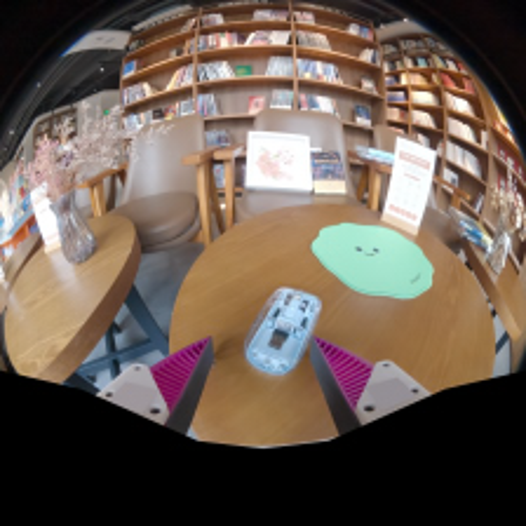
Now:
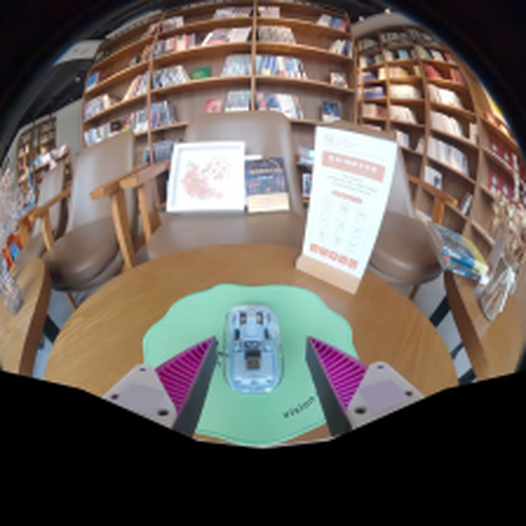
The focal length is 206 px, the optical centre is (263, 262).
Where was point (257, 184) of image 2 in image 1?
[320, 171]
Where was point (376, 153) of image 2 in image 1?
[426, 155]
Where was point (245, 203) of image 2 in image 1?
[312, 185]
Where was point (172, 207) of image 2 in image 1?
[250, 183]
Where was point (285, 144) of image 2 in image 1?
[339, 141]
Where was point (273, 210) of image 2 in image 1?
[334, 192]
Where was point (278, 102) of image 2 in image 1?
[318, 103]
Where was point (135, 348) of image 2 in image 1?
[303, 253]
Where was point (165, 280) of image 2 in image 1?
[300, 219]
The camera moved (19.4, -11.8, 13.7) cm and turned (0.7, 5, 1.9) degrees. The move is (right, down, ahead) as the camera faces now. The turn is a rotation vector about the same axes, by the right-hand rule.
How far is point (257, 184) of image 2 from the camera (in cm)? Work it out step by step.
Match in image 1: (320, 171)
Lens distortion: too large to triangulate
Estimated depth: about 73.2 cm
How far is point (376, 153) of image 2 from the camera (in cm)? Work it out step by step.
Match in image 1: (426, 155)
Lens distortion: too large to triangulate
Estimated depth: about 18.4 cm
